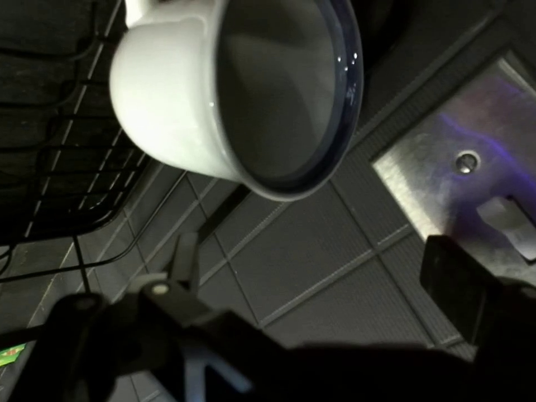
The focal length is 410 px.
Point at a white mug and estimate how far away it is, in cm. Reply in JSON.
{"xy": [173, 97], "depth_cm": 14.8}
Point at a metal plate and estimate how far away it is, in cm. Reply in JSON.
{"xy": [509, 128], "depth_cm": 14.8}
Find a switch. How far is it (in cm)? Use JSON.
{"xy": [516, 229], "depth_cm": 14.6}
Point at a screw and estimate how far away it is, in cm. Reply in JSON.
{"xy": [467, 162], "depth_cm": 15.9}
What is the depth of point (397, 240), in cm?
18.6
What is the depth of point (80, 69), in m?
0.213
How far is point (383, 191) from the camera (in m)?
0.189
